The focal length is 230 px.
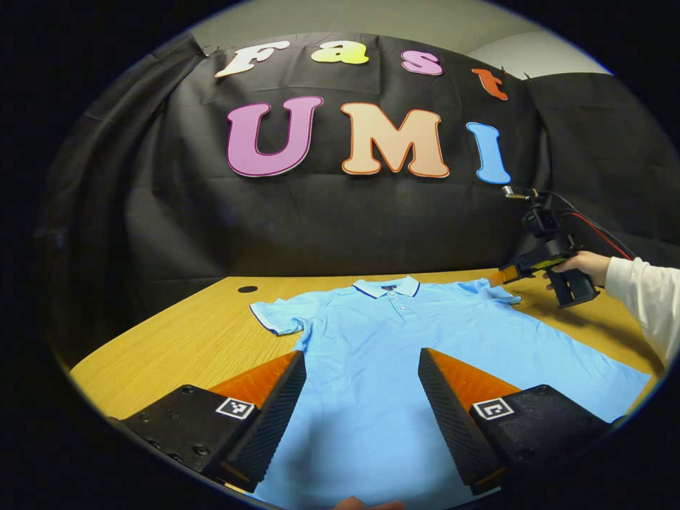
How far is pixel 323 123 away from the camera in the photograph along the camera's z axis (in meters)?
0.58

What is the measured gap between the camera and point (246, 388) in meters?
0.09

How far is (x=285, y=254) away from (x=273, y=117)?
0.49 m

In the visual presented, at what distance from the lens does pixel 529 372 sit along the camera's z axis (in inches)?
5.87

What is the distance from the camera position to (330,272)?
671 mm

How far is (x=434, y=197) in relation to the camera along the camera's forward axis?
0.62 metres

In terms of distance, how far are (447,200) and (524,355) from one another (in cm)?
56.4

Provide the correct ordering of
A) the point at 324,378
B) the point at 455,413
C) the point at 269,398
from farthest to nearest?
the point at 324,378, the point at 269,398, the point at 455,413

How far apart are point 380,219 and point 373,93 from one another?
1.651ft

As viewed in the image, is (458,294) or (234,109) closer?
(458,294)

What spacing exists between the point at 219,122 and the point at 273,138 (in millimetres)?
233

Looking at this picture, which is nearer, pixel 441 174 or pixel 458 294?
pixel 458 294

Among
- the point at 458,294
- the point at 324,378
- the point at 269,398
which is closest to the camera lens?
the point at 269,398

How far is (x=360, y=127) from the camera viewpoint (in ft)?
1.92

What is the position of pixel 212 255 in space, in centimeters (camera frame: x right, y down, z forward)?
(-41.0, -0.2, 64.7)

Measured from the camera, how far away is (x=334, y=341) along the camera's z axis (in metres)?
0.29

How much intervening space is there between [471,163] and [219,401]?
0.83 metres

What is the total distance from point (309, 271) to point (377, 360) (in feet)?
1.51

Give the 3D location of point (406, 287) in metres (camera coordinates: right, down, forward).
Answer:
(0.156, 0.086, 0.508)

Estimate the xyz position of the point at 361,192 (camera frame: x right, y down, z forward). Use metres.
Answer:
(0.058, -0.203, 0.620)

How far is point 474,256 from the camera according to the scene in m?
0.66

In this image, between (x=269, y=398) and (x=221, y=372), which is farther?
(x=221, y=372)

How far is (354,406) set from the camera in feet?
0.54
